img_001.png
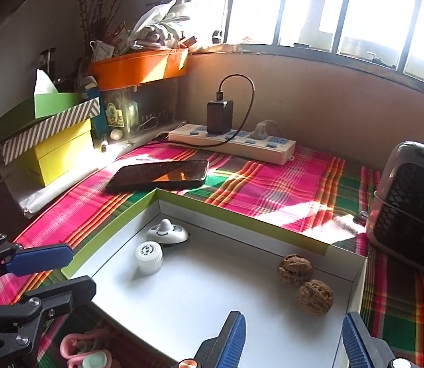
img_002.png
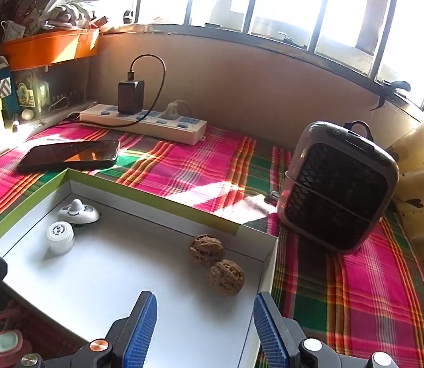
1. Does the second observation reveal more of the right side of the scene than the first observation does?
Yes.
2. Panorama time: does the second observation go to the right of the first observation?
Yes.
